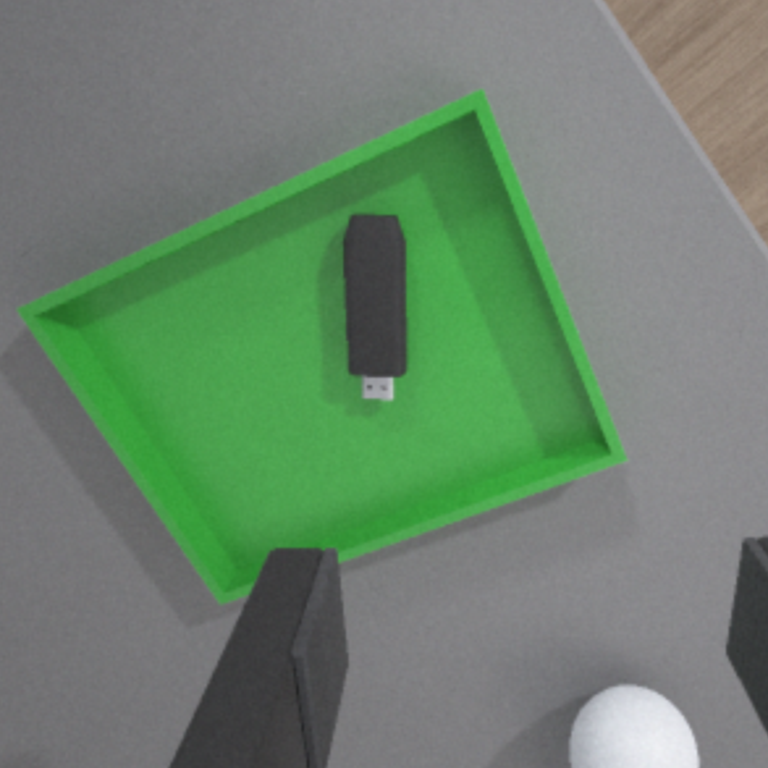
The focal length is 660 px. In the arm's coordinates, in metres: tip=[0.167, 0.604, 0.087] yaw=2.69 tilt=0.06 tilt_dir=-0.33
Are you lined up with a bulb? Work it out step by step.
Bulb: at (630, 766)
Where the gripper would land: (522, 391)
Offset right in the image ~ 0.029 m
Offset up in the image ~ -0.098 m
Image right, in the arm's axes = (cos(yaw), sin(yaw)) = (cos(2.69), sin(2.69)) = (-0.900, 0.436)
Image up, in the arm's axes = (-sin(yaw), cos(yaw)) = (-0.436, -0.900)
Move = offset right * image right + offset up * image up = 0.029 * (-0.900, 0.436) + (-0.098) * (-0.436, -0.900) = (0.017, 0.101) m
New position = tip + move = (0.167, 0.604) + (0.017, 0.101) = (0.184, 0.705) m
Length of the move = sqrt(0.017**2 + 0.101**2) = 0.102 m
Lined up (within 0.02 m)? 0.102 >= 0.02, so no
